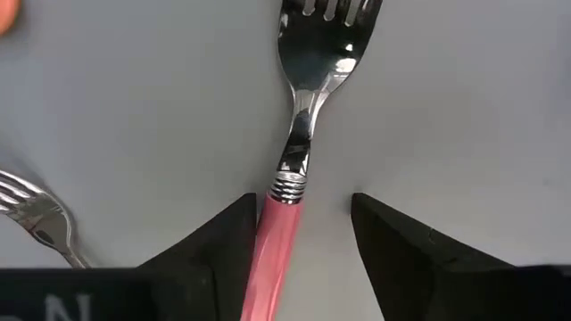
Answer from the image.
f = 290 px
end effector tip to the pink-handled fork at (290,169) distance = 2.5 cm.
